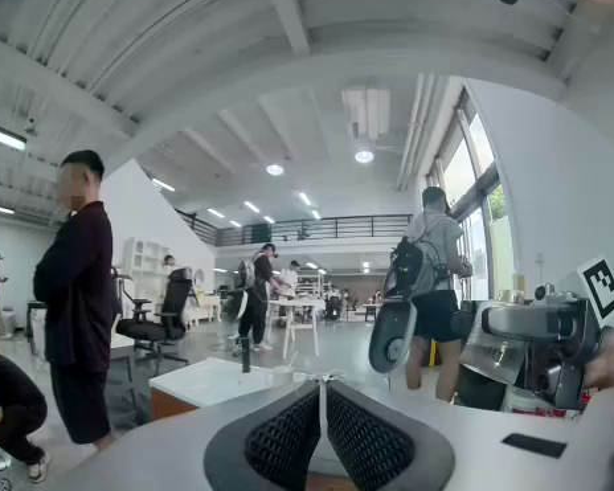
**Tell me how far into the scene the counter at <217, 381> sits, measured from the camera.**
29.2 inches

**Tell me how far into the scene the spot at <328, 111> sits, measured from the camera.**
185.1 inches

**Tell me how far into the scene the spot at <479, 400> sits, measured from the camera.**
34.9 inches

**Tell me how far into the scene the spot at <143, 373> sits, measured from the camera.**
57.2 inches

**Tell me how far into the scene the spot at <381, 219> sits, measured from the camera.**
247.7 inches

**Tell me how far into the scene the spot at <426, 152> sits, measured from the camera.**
176.7 inches

